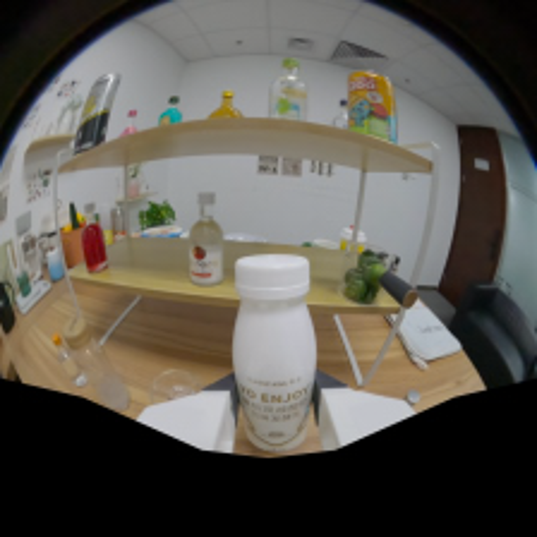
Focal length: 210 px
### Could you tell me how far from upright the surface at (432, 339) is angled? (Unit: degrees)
87

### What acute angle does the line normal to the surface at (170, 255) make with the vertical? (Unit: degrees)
2

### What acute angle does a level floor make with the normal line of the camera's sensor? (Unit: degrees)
23

